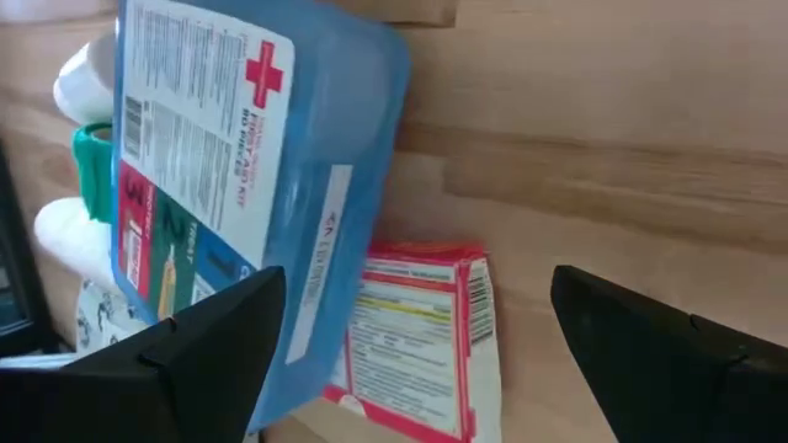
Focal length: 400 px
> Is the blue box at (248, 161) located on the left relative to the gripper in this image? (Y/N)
Y.
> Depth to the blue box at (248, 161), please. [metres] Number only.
0.124
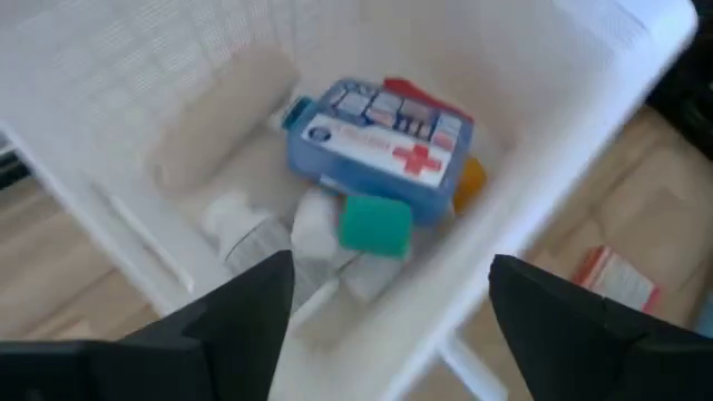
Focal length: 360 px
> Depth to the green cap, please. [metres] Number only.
0.305
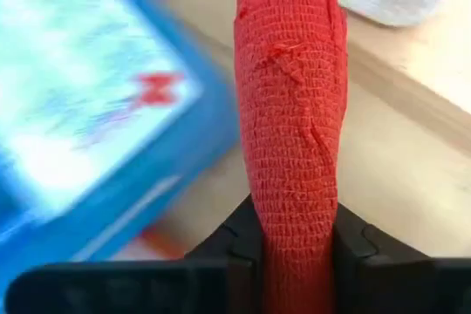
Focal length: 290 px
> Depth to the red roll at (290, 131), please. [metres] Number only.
0.075
